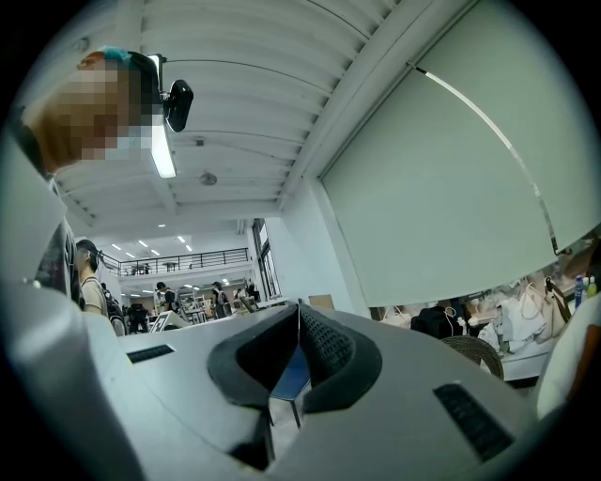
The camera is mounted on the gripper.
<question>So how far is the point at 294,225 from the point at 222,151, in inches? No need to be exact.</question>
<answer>60 inches</answer>
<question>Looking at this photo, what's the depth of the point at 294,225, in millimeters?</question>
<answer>2365 millimeters</answer>
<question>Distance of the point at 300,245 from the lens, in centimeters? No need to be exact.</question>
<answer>224 centimeters</answer>
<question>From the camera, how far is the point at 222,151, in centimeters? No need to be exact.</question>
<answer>145 centimeters</answer>
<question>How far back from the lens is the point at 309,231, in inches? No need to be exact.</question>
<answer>78 inches</answer>
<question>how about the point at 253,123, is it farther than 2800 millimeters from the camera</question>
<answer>nope</answer>
